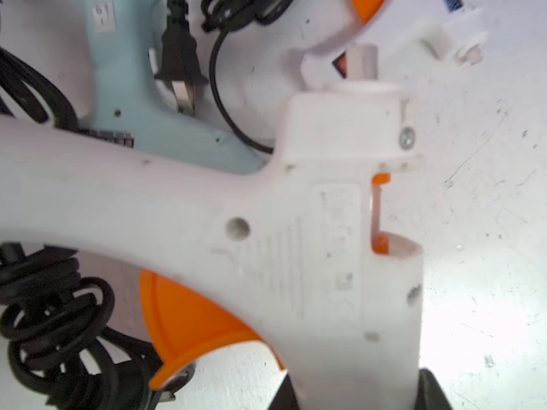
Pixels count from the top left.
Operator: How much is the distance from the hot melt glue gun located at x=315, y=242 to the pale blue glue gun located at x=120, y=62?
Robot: 0.162 metres
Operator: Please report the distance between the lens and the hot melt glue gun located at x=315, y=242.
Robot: 0.063 metres
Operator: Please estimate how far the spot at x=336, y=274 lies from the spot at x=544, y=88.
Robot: 0.195 metres
